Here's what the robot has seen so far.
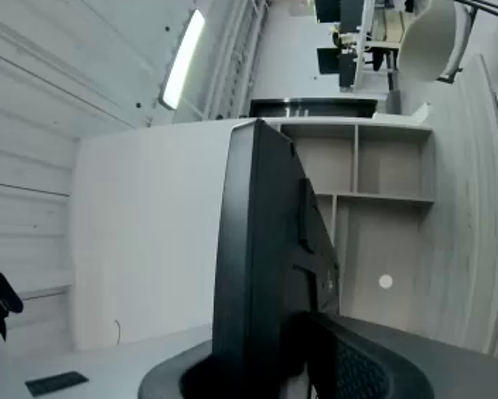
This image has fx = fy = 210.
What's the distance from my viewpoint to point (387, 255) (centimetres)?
53.0
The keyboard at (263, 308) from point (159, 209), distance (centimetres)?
85.3
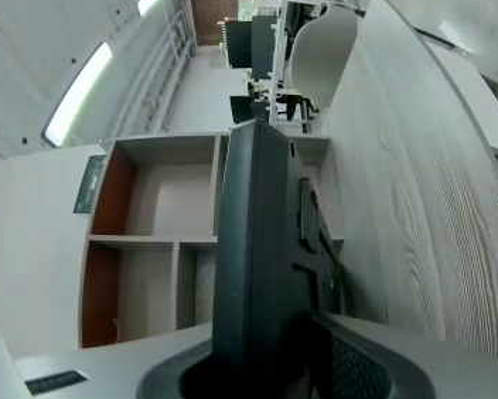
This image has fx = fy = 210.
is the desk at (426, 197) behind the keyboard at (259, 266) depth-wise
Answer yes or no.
yes
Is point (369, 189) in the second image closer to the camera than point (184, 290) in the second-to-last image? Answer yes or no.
yes
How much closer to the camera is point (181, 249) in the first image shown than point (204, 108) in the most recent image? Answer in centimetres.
306.4
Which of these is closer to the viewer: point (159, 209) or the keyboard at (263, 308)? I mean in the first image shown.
keyboard at (263, 308)
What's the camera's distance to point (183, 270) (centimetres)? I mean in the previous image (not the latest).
75.5
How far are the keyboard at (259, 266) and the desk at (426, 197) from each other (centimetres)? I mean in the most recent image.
20.8
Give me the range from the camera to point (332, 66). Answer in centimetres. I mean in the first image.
276.4
